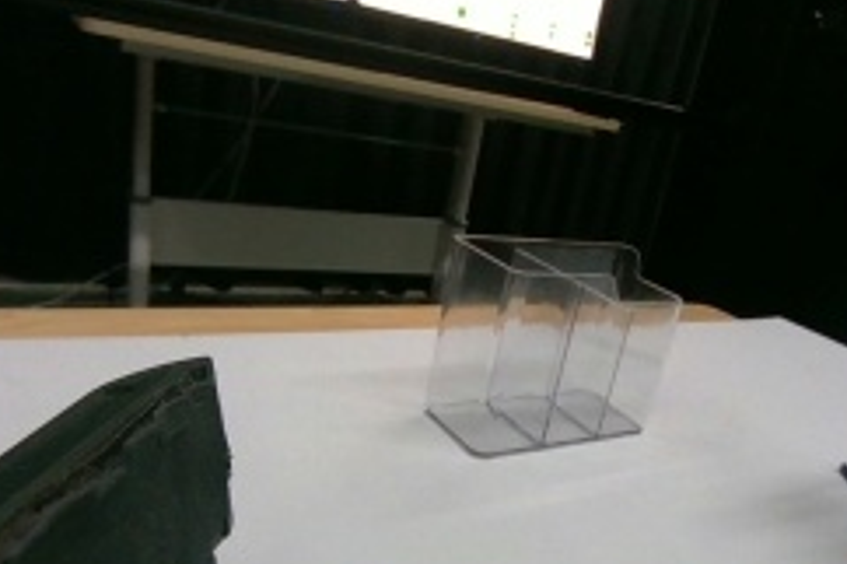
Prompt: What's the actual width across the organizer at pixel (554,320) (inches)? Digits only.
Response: 5.2

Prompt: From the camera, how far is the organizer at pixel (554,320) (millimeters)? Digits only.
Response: 385

